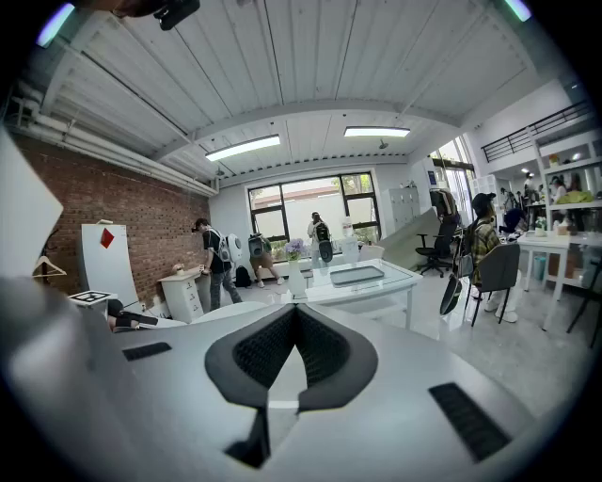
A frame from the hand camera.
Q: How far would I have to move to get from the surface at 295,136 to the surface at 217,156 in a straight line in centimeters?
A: roughly 145 centimeters
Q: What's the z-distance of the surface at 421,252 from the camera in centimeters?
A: I'd say 227 centimeters.
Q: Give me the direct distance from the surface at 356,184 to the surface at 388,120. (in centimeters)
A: They're about 204 centimeters apart.
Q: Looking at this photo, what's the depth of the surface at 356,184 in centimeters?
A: It's roughly 383 centimeters from the lens.
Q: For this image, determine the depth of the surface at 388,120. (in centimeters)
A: Estimated at 188 centimeters.
